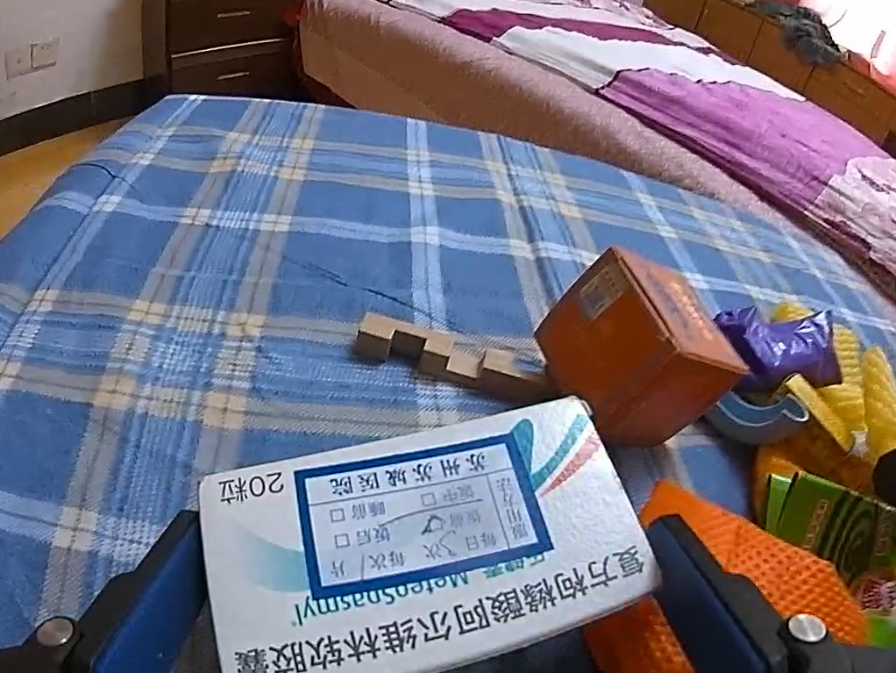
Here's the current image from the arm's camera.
Question: Would someone who claims the blue plaid cloth at (161, 325) lies right of the image centre be mistaken?
Answer: yes

Question: To get the blue plaid cloth at (161, 325) out of the picture by the longest sideways route, do I slide it left or right?
Answer: right

